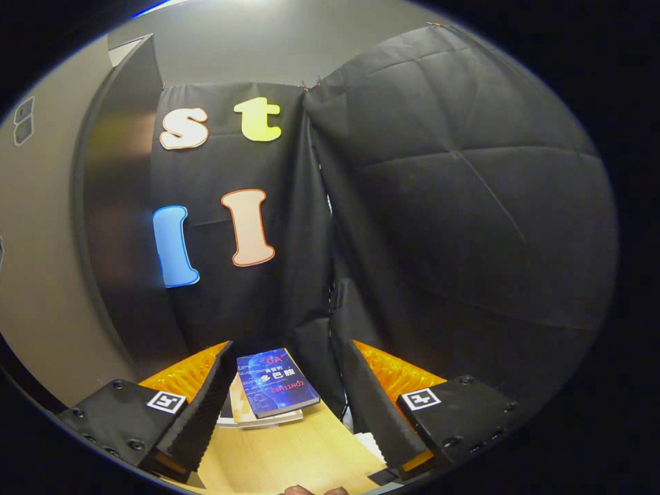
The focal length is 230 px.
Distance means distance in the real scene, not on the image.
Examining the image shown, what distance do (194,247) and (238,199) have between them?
0.843 feet

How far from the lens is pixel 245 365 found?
0.538m

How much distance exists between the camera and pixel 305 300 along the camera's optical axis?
89.3 centimetres

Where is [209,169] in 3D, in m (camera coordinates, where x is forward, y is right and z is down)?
(0.665, -0.425, -0.331)

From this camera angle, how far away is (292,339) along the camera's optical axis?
0.919m

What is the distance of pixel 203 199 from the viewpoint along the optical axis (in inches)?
26.03

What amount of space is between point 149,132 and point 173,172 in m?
0.271

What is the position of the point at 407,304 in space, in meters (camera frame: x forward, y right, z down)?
(0.611, 0.237, 0.187)

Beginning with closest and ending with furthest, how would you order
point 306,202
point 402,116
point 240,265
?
1. point 402,116
2. point 240,265
3. point 306,202

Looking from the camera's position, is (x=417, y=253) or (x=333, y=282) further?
(x=333, y=282)

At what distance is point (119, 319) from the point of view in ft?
0.585

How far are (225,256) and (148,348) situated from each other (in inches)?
20.27

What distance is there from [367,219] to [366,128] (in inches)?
13.26

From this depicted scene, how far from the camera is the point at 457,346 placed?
17.85 inches

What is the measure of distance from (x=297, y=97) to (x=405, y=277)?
1.027 m

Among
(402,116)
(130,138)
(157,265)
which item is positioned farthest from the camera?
(402,116)

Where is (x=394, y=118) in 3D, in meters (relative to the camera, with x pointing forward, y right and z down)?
(0.493, 0.199, -0.398)

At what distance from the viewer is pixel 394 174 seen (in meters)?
0.552

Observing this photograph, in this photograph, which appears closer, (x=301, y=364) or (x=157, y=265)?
(x=157, y=265)

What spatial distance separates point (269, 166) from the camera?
803 millimetres

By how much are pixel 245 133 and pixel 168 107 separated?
14.54 inches

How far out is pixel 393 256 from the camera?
636 mm

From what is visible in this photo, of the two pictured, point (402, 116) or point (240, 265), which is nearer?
point (402, 116)
